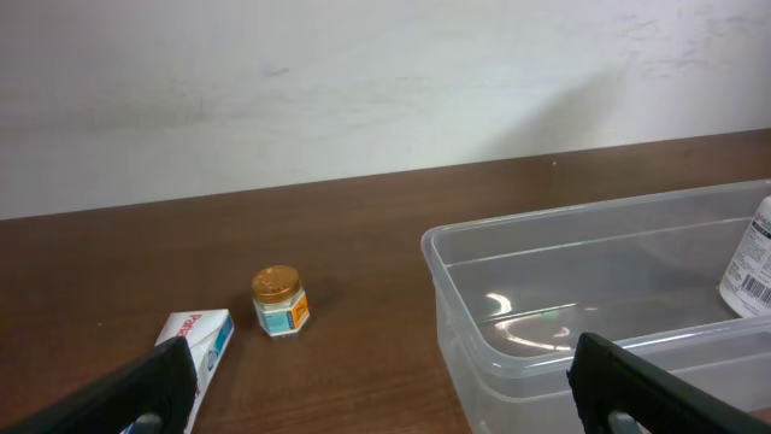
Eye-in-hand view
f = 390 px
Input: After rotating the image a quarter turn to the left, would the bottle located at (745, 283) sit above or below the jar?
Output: above
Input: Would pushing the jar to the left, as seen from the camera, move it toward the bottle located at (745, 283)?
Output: no
